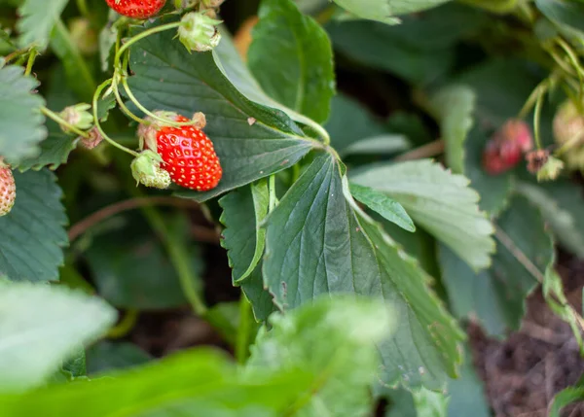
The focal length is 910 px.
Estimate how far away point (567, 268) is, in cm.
38.6
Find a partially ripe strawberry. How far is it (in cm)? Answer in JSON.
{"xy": [184, 152], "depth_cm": 25.7}
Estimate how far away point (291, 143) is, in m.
0.270
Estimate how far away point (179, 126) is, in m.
0.259
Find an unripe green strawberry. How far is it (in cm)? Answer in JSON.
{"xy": [150, 170], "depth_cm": 25.1}
